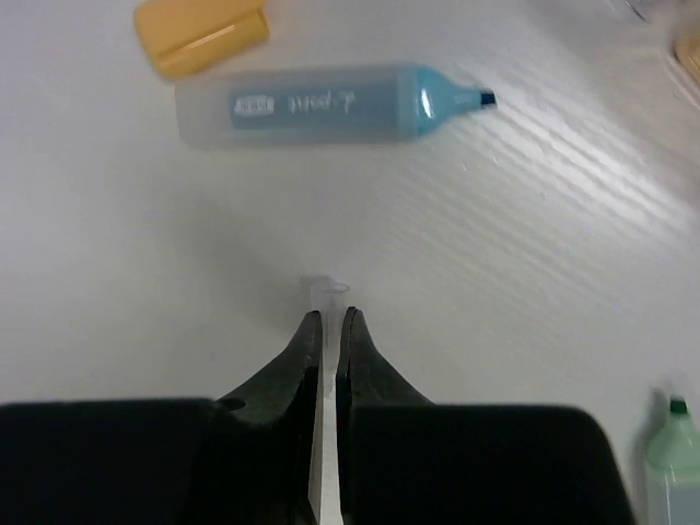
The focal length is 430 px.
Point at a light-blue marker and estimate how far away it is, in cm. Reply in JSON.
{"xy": [328, 104], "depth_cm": 13.4}
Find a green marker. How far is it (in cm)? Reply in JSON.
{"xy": [673, 459], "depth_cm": 15.9}
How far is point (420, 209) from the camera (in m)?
0.152
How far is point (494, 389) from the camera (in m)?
0.166
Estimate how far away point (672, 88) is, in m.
0.140
